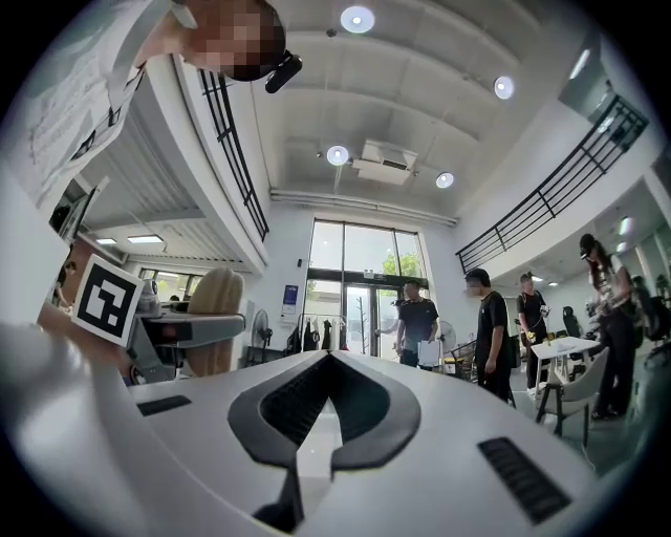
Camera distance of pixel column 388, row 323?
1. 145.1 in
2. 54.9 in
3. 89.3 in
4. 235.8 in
1.
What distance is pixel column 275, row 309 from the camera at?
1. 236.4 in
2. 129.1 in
2.
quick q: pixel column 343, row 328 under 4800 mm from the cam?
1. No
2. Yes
2.
